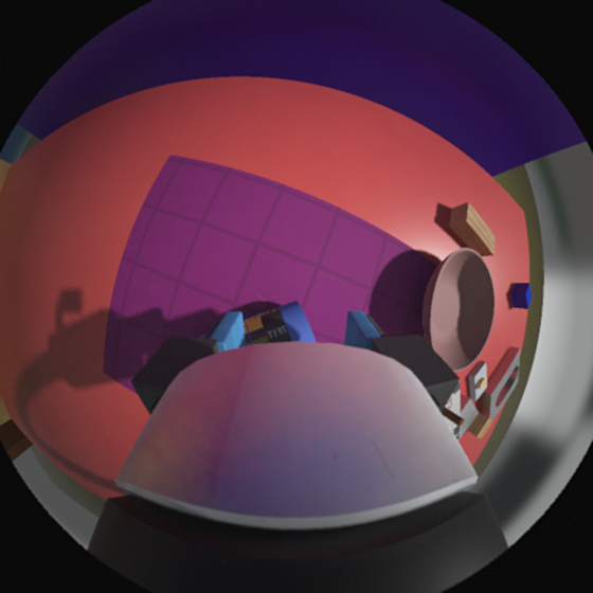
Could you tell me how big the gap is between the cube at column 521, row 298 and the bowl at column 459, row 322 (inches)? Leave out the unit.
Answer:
7.0
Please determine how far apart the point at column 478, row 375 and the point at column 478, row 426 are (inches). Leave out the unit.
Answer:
4.8
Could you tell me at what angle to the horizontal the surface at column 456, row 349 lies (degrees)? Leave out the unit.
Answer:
48
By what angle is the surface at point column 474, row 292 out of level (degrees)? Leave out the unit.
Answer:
47
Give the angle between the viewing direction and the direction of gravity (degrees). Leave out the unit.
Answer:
9
